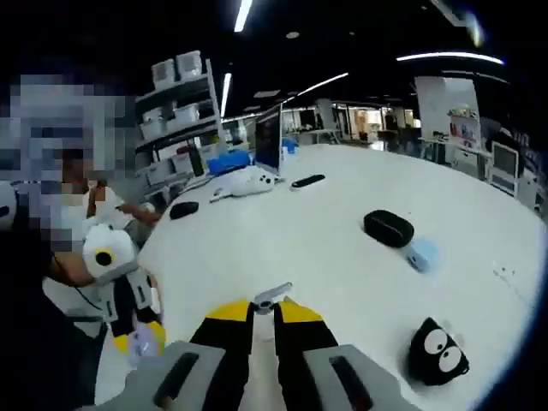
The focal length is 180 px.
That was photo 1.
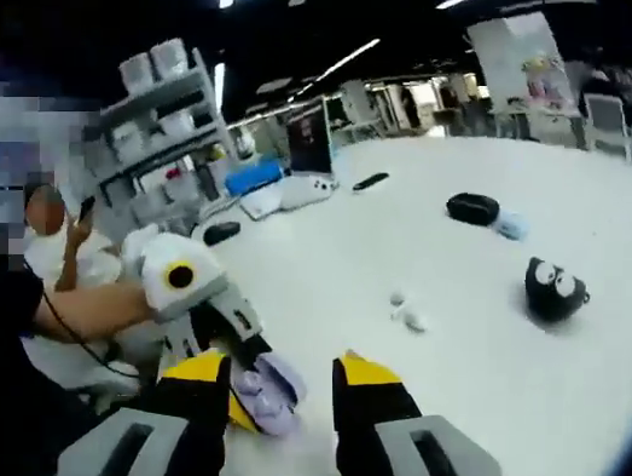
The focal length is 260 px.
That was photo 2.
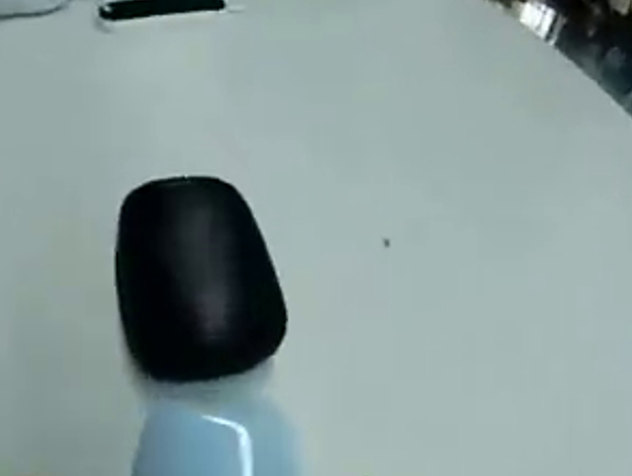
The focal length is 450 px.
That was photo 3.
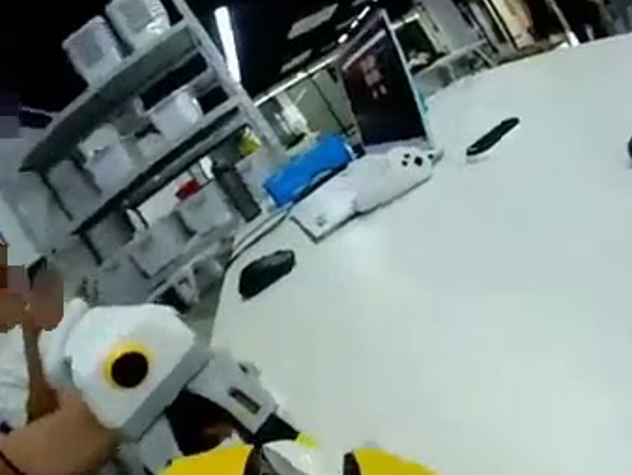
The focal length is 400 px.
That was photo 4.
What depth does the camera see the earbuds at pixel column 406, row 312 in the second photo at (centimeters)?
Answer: 22.5 centimeters
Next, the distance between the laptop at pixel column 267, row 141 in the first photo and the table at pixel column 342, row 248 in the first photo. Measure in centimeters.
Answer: 54.1 centimeters
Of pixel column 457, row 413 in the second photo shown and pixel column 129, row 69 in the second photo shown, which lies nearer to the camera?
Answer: pixel column 457, row 413 in the second photo shown
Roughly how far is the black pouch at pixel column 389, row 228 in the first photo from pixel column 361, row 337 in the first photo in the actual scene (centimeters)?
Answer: 16.5 centimeters
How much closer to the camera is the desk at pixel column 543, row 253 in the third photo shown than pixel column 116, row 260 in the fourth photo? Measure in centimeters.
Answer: 177.5 centimeters
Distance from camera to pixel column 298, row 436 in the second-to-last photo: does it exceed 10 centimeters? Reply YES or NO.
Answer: YES
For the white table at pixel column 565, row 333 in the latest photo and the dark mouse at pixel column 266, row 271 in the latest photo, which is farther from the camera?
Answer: the dark mouse
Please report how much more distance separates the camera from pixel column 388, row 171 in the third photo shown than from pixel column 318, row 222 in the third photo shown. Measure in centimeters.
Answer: 4.6 centimeters
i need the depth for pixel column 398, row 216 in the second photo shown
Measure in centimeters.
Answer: 42.3 centimeters
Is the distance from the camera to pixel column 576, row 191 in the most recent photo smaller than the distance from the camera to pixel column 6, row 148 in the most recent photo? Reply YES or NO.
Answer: YES
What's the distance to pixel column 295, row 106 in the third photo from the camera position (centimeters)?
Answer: 29.6 centimeters
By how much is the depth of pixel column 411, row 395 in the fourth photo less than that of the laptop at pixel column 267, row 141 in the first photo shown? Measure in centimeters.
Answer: 44.0 centimeters
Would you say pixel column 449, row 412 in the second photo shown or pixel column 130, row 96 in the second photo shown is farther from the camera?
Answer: pixel column 130, row 96 in the second photo shown
